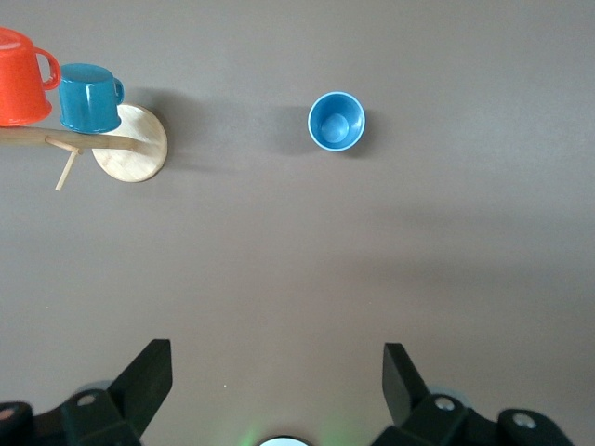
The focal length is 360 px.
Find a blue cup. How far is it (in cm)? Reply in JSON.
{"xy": [91, 95], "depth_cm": 45.7}
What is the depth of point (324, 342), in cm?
67.0
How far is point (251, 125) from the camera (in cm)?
60.2
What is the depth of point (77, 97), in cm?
45.3
